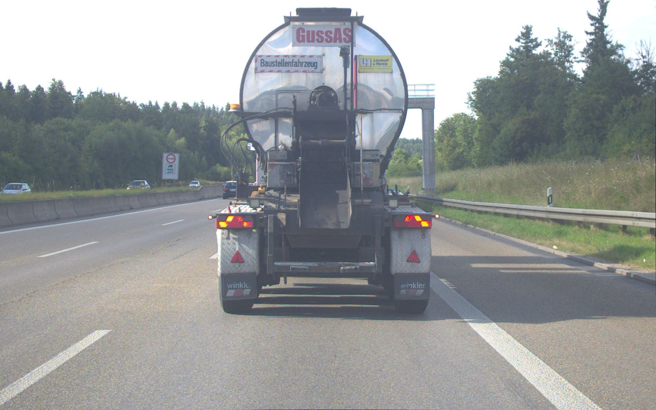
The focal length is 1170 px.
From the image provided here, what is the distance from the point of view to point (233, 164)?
13.1 metres

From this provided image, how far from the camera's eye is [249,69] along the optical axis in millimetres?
13327

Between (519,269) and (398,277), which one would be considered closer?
(398,277)

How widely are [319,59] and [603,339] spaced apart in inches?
182

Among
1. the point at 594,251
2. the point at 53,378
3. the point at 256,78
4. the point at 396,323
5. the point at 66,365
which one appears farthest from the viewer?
the point at 594,251

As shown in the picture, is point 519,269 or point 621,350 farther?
point 519,269

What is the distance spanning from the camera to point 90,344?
10970 mm

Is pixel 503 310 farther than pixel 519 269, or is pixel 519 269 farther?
pixel 519 269

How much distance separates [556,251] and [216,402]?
19257mm

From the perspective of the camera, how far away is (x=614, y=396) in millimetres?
8516

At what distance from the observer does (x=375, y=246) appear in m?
13.4

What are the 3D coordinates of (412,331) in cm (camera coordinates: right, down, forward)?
(90, 135, 1220)

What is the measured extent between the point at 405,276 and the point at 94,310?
12.4ft

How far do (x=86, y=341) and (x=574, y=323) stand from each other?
5.23 meters

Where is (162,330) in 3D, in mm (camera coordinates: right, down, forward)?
(-1676, 1324, 12030)

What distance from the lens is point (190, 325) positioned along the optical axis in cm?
1244

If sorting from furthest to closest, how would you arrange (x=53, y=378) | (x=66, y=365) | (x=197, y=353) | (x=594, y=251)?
1. (x=594, y=251)
2. (x=197, y=353)
3. (x=66, y=365)
4. (x=53, y=378)

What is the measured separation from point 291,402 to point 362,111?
6.03 m

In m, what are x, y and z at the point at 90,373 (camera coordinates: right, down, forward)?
(-1.90, 1.38, 9.43)

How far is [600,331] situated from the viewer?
1220 cm

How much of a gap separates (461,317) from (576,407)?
5311 millimetres

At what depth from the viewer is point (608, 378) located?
927 centimetres

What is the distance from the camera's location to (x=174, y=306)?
14.4 metres
